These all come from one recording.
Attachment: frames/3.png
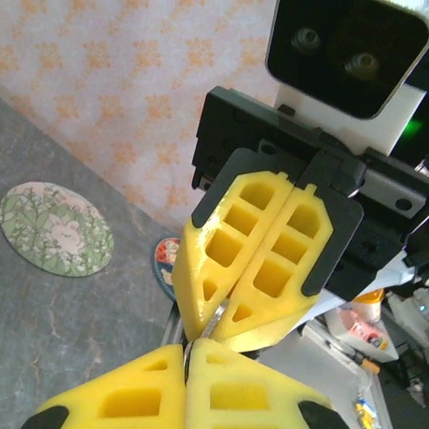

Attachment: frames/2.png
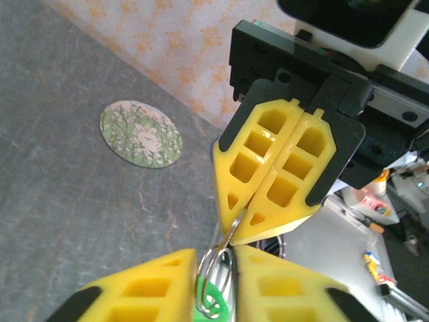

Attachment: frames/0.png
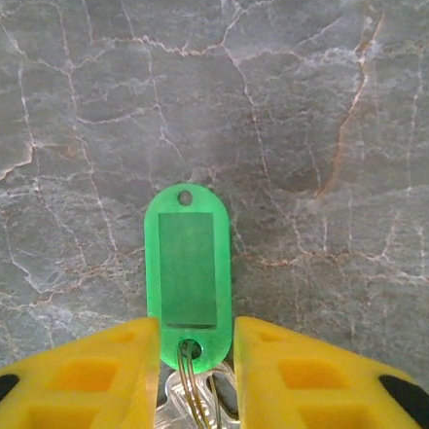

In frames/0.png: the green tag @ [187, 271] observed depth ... 0.10 m.
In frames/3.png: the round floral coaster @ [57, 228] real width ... 0.18 m.
